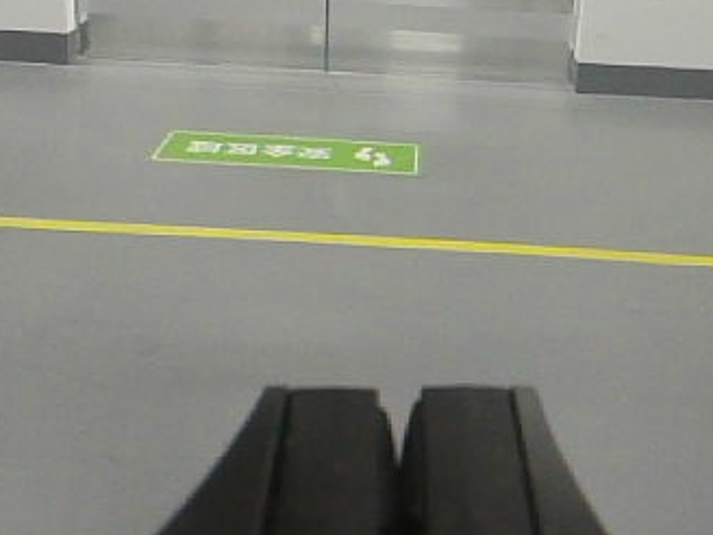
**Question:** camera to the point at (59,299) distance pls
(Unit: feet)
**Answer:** 7.2

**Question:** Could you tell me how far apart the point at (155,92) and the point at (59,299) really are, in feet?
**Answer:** 5.0

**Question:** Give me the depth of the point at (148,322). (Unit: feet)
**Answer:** 6.9

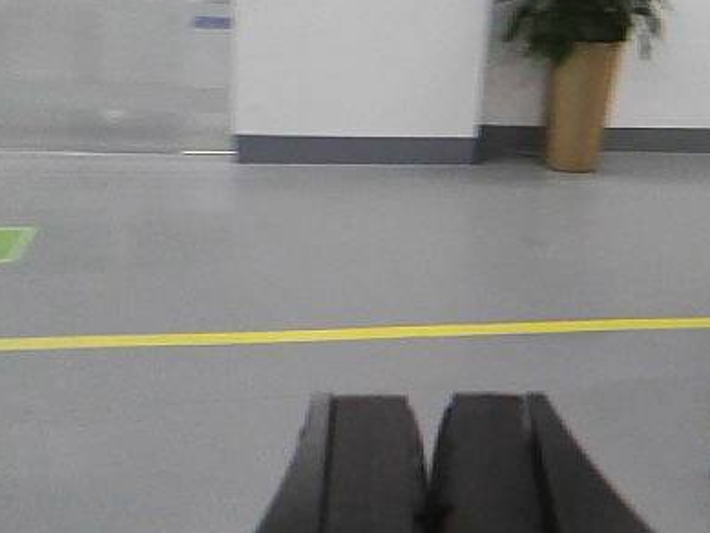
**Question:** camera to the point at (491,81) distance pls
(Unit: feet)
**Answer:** 11.7

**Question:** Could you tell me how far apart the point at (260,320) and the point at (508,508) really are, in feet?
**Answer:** 7.0

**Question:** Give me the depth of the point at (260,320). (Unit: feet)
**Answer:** 7.3

